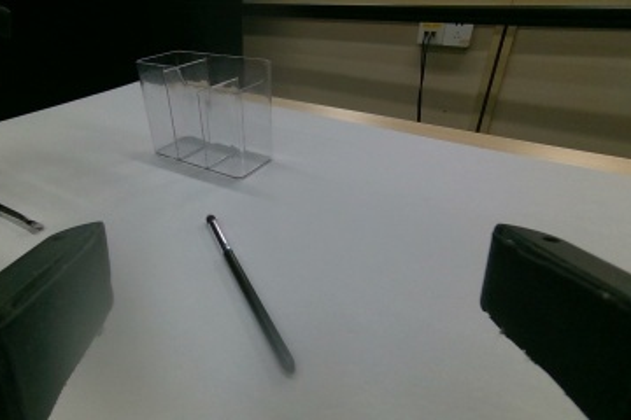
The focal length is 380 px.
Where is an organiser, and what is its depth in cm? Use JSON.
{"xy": [205, 90], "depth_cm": 33.6}
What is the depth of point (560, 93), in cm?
120.7
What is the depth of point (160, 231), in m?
0.301
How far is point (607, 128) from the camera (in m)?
1.183
